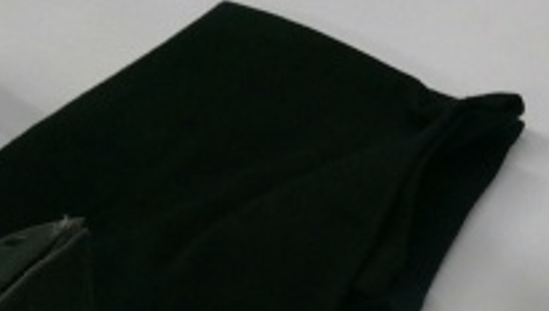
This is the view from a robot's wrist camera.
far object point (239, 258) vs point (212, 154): point (212, 154)
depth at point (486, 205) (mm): 220
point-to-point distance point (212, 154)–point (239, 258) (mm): 62
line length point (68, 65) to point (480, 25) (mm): 231
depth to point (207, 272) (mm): 225
